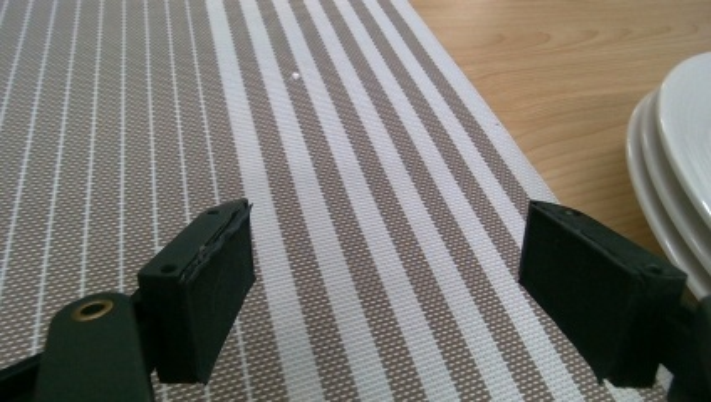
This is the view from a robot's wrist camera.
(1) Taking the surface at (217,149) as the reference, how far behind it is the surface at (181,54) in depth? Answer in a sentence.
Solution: From the viewpoint, the surface at (181,54) is farther than the surface at (217,149) by approximately 0.036 meters.
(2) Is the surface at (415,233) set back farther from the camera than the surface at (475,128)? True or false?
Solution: False
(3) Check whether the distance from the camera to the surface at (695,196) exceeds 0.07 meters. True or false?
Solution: True
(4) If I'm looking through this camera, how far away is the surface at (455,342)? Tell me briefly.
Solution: The camera depth at the surface at (455,342) is 0.138 meters.
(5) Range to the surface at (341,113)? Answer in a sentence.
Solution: The distance from the camera to the surface at (341,113) is 0.202 meters.
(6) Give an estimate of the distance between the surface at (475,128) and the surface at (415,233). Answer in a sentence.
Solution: The surface at (415,233) lies at a distance from the surface at (475,128) of about 0.085 meters.
